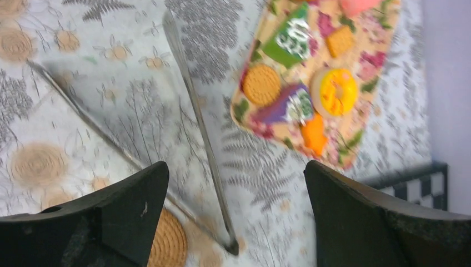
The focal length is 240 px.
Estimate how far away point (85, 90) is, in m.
0.227
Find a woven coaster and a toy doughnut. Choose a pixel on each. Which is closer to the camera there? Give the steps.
Woven coaster: at (167, 256), depth ≈ 26.2 cm
Toy doughnut: at (334, 89), depth ≈ 30.9 cm
Comparison: 26.2 < 30.9
Closer: woven coaster
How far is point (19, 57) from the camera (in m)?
0.206
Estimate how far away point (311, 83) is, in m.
0.327
